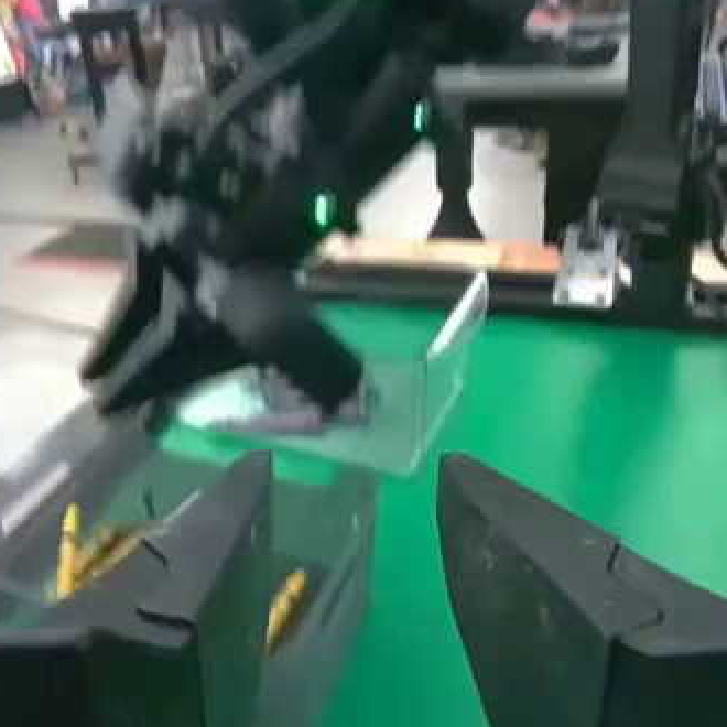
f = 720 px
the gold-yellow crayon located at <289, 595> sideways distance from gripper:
13 millimeters left
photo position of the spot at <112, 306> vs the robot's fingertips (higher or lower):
higher
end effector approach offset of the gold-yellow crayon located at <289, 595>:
231 millimeters
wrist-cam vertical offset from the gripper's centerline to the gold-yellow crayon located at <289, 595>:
204 millimeters down
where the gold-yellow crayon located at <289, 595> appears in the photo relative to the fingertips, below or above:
below
